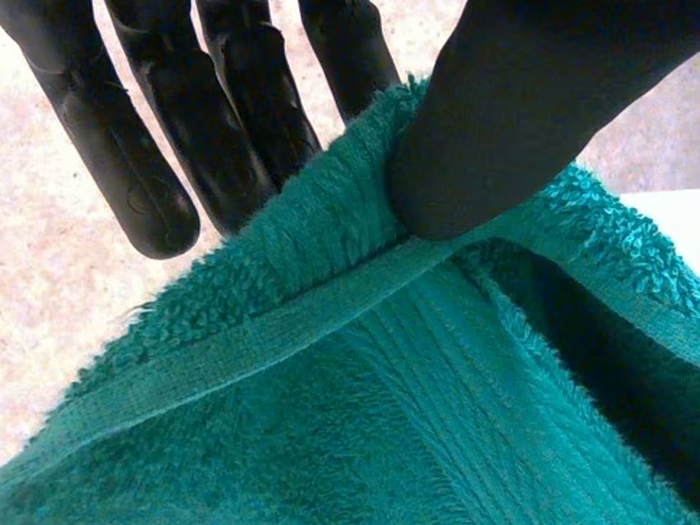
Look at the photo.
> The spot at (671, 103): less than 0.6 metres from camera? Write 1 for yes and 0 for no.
0
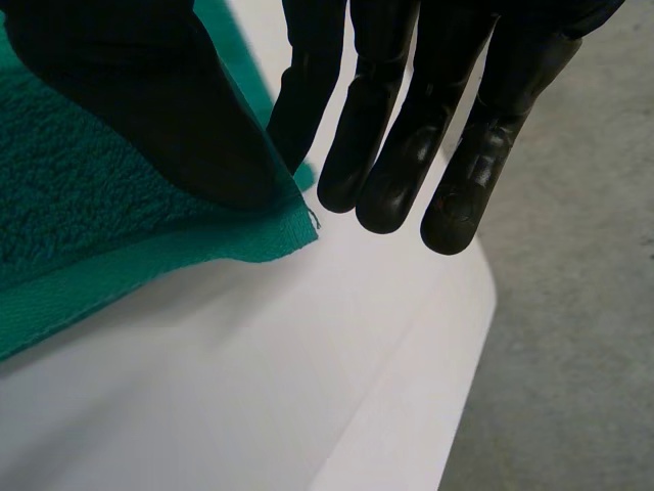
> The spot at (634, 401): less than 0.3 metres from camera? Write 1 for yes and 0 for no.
0
